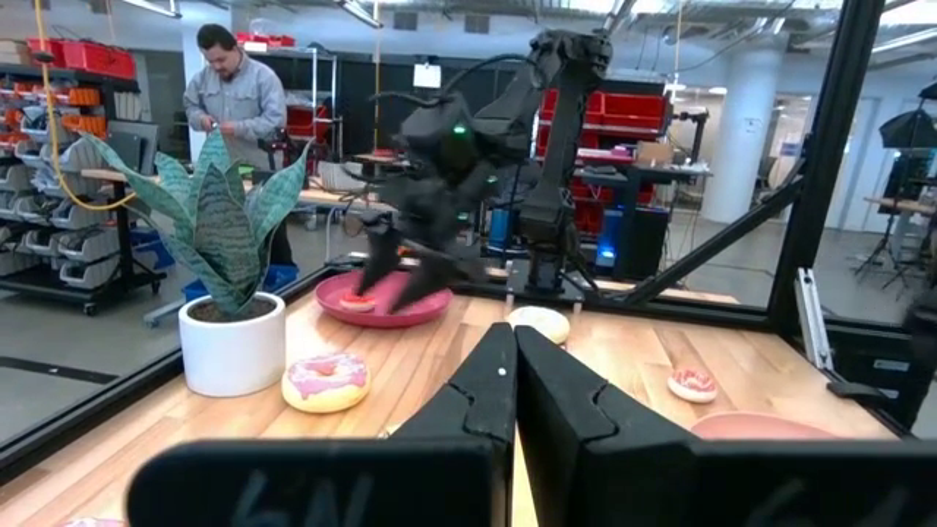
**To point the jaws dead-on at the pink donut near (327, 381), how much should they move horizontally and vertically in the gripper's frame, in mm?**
146 millimeters left, 192 millimeters down.

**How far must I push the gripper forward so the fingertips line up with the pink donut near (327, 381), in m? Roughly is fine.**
0.28 meters.

